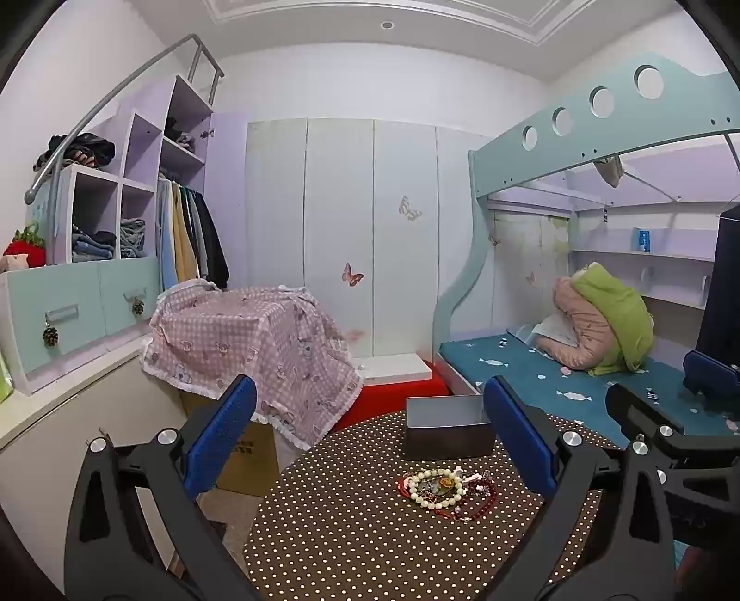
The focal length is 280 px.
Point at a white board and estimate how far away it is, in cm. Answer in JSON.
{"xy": [404, 238], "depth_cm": 163.6}
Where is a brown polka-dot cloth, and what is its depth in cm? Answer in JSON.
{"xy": [335, 530], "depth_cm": 25.1}
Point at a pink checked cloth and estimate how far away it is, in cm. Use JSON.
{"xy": [276, 336], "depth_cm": 92.9}
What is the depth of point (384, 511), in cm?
28.5
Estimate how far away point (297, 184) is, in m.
1.51
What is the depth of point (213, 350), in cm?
85.5
